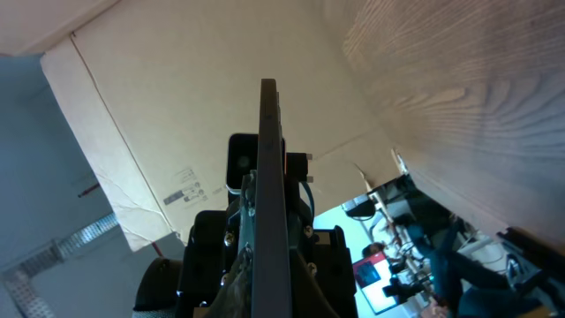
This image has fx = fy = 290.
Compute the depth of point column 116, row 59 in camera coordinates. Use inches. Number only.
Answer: 30.0
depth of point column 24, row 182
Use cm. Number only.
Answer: 171.1
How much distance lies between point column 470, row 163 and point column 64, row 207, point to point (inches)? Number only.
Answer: 87.6
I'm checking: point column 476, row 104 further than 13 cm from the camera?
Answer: yes
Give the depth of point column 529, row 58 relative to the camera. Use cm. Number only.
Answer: 21.0
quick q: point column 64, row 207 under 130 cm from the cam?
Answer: no
